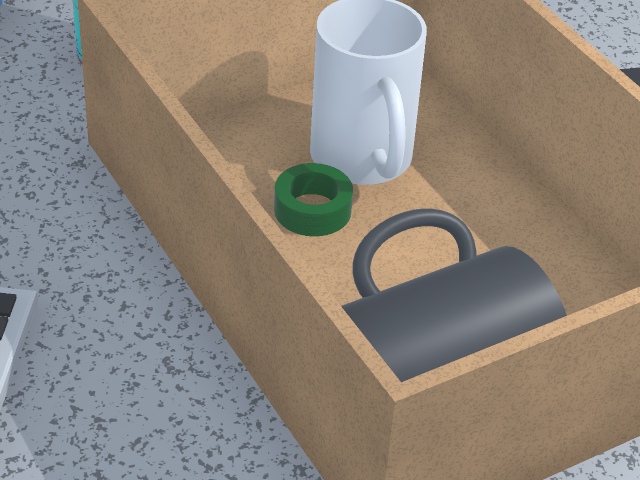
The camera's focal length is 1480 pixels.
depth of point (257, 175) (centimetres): 98.3
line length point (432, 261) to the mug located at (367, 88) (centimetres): 11.6
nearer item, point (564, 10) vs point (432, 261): point (432, 261)
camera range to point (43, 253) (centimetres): 92.2
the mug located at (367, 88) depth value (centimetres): 92.7
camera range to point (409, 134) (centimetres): 97.3
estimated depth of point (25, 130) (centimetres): 101.1
